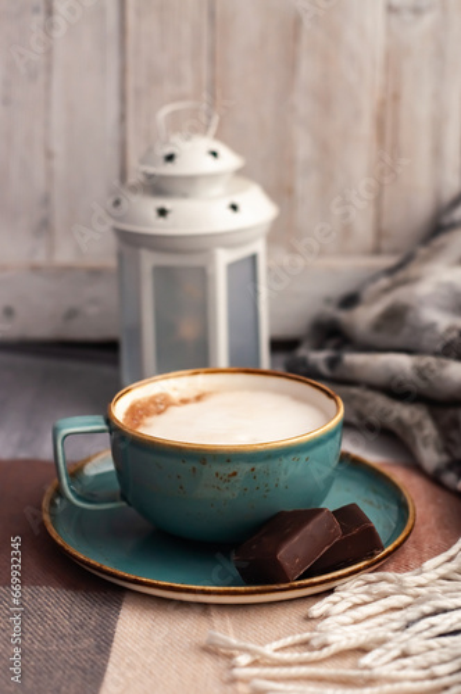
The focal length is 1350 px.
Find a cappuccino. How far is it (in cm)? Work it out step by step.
Location: (224, 417)
Endpoints: (124, 417), (328, 417)
Size in the image = 328 − 124 = 204 px
True size ≈ 9.6 cm
Distance = focal length × true size / size in the image = 1350 × 9.6 / 204 = 63.5 cm
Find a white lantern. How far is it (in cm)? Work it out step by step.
Location: (192, 258)
Endpoints: (189, 103), (192, 367)
Size in the image = √((192 − 189)² + (367 − 103)²) = 264 px
True size ≈ 15.6 cm
Distance = focal length × true size / size in the image = 1350 × 15.6 / 264 = 79.8 cm
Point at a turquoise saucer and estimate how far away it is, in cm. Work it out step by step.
Location: (207, 562)
Endpoints: (57, 543), (410, 529)
Size in the image = √((410 − 57)² + (543 − 529)²) = 353 px
True size ≈ 16.0 cm
Distance = focal length × true size / size in the image = 1350 × 16.0 / 353 = 61.2 cm
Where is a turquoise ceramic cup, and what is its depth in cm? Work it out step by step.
Location: (211, 469)
Endpoints: (59, 467), (339, 453)
Size in the image = √((339 − 59)² + (467 − 453)²) = 280 px
True size ≈ 12.4 cm
Distance = focal length × true size / size in the image = 1350 × 12.4 / 280 = 59.8 cm
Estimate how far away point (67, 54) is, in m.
0.914
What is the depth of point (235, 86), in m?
0.925
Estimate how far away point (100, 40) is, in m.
0.913
